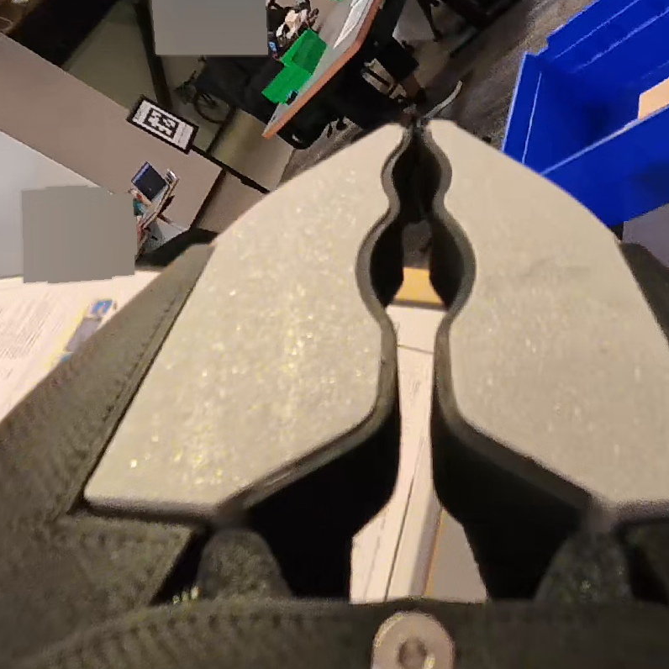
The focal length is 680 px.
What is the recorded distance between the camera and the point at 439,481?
0.080 metres

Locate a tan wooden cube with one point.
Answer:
(666, 97)

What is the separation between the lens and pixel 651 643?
5.3 centimetres

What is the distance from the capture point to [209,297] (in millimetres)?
89

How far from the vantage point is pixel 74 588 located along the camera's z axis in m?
0.066

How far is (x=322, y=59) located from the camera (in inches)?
99.31
